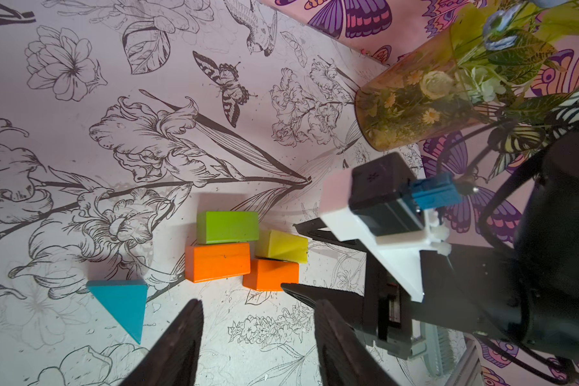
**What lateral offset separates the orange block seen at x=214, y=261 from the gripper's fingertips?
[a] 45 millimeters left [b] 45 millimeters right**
a

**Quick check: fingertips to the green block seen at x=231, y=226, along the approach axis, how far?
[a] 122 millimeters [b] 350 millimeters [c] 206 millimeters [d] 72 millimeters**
a

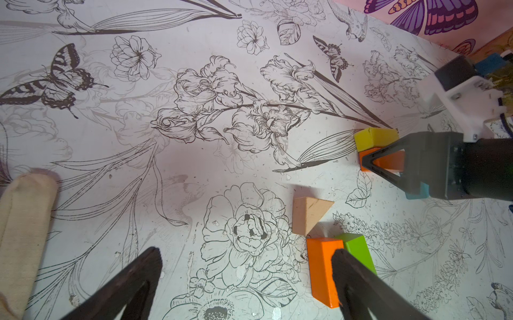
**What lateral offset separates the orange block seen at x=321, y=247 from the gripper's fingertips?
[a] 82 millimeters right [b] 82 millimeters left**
a

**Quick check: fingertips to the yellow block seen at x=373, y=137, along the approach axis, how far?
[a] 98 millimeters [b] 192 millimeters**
b

